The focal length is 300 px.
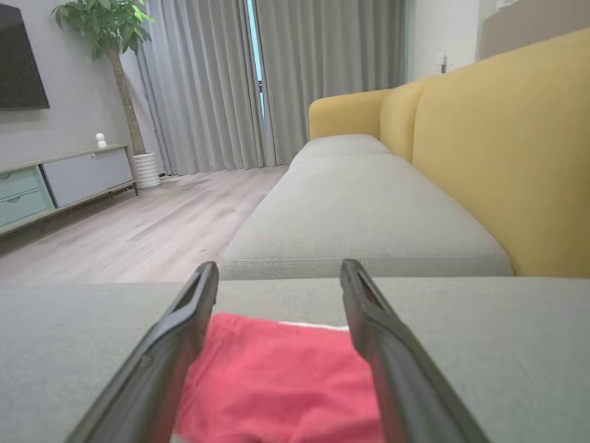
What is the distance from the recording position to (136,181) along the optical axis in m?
3.047

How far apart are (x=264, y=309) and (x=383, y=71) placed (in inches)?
136.50

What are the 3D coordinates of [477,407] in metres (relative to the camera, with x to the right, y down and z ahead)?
(0.130, 0.132, 0.210)

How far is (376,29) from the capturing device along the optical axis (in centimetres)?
315.3

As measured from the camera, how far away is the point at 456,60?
178.5cm

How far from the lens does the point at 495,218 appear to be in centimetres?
64.9

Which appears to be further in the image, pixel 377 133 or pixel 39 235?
pixel 377 133

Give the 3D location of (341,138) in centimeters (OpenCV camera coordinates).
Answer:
(34.0, -61.5, 233.5)

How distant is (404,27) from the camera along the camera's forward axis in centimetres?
312.7

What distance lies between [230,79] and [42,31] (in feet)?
5.662

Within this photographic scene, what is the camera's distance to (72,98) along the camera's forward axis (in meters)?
2.625

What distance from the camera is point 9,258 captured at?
1.663m

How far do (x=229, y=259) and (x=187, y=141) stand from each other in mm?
3532

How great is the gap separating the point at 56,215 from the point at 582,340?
3.278 metres

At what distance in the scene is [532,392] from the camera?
0.221 meters

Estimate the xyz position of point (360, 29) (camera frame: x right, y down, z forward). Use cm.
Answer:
(64.1, -189.4, 316.3)

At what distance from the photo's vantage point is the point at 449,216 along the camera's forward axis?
66.5 centimetres

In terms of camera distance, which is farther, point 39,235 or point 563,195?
point 39,235

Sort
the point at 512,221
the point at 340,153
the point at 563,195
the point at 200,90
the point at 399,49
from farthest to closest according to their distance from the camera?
the point at 200,90
the point at 399,49
the point at 340,153
the point at 512,221
the point at 563,195

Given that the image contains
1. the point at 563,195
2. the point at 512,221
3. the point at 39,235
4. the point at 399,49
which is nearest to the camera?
the point at 563,195

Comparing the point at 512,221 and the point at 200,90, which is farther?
the point at 200,90

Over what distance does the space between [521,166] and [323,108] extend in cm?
226.1

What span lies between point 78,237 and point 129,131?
5.312 feet
